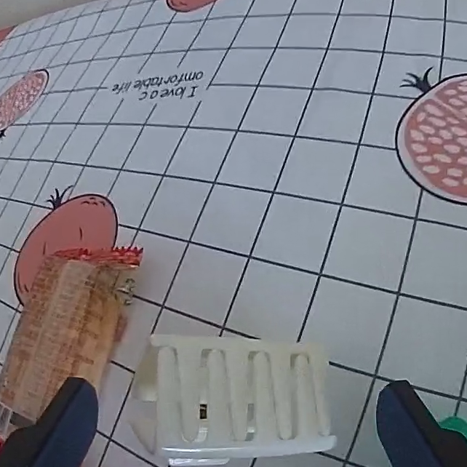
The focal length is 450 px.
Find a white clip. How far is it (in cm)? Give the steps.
Pixel: (236, 404)
Endpoints: (233, 337), (233, 459)
Apparent span = 459 - 337 = 122 px
Real span ≈ 3.1 cm
Depth = focal length × real span / apparent span = 450 × 3.1 / 122 = 11.4 cm
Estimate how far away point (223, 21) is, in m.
0.243
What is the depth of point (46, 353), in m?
0.160
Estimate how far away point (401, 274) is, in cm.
14.6
